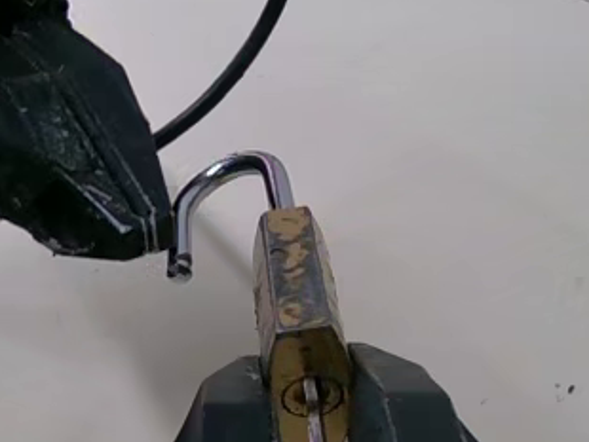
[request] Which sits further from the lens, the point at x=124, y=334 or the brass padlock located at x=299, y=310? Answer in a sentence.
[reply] Comparing how far the brass padlock located at x=299, y=310 and the point at x=124, y=334 are from the camera, the farther is the point at x=124, y=334.
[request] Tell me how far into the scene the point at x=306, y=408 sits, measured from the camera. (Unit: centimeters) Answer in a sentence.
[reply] The image puts the point at x=306, y=408 at a depth of 9.2 centimetres.
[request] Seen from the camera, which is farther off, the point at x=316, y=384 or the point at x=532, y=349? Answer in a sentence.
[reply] Between the point at x=316, y=384 and the point at x=532, y=349, the greater distance from the camera belongs to the point at x=532, y=349.
